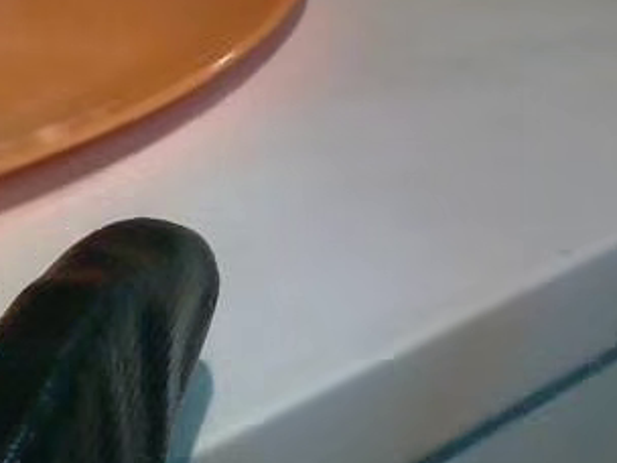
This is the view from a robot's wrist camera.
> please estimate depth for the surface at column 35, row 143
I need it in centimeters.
It's 19 centimeters away.
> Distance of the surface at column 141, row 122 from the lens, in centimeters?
I'd say 23 centimeters.
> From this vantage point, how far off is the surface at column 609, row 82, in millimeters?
I'd say 235 millimeters.
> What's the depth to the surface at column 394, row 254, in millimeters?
180 millimeters or so.
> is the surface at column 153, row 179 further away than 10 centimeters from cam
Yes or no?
yes
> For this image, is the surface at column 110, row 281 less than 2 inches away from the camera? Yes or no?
no
